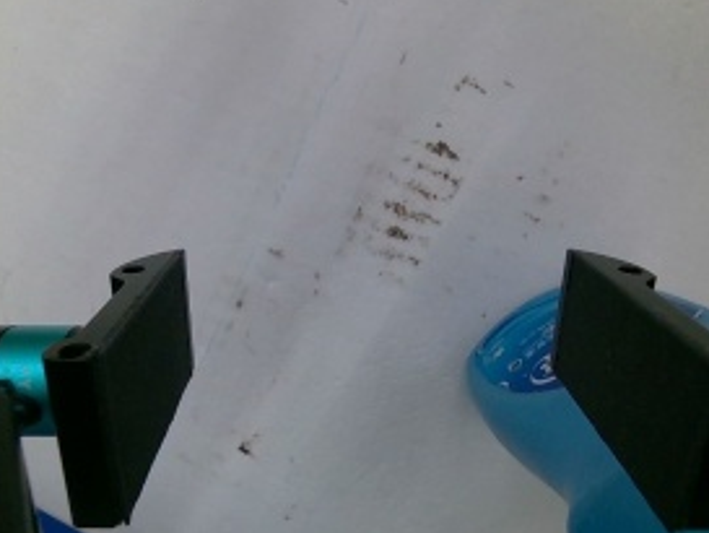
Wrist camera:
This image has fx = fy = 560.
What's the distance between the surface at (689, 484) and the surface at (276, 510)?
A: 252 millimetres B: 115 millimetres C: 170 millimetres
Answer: A
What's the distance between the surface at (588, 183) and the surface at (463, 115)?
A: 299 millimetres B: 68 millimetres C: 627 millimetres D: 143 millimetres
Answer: B
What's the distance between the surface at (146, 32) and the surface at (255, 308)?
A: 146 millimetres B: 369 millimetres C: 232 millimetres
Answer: A
